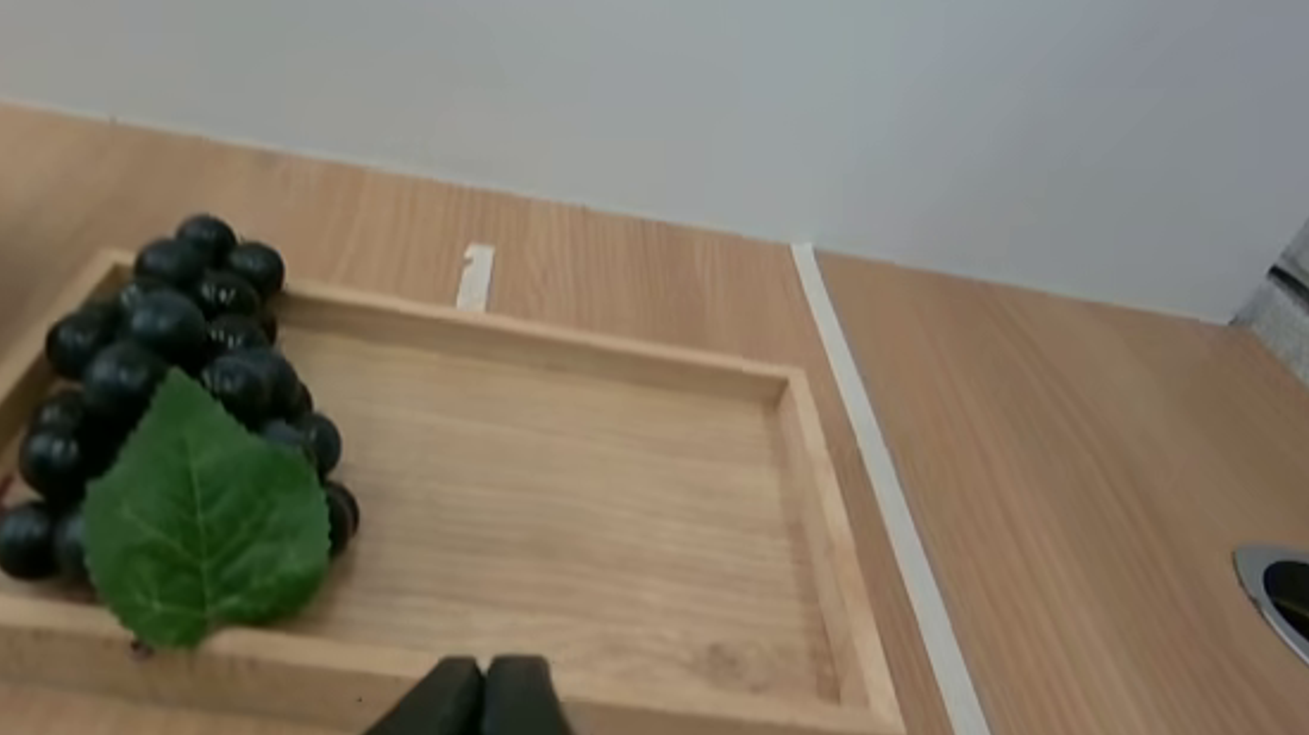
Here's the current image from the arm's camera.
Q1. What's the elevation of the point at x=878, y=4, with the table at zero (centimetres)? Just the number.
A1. 12.2

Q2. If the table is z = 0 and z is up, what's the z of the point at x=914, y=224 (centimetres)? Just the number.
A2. 2.3

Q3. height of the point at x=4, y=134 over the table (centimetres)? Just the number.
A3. 0.0

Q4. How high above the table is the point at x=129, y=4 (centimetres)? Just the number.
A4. 5.7

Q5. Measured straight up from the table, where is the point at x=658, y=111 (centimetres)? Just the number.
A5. 5.5

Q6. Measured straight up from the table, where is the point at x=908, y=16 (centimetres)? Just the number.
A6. 12.0

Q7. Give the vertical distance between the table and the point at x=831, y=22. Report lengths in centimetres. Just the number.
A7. 11.0

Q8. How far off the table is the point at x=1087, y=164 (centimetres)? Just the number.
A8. 7.1

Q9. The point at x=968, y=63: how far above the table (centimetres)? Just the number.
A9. 10.6

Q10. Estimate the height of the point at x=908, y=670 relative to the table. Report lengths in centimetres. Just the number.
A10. 0.0

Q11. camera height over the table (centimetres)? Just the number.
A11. 21.3

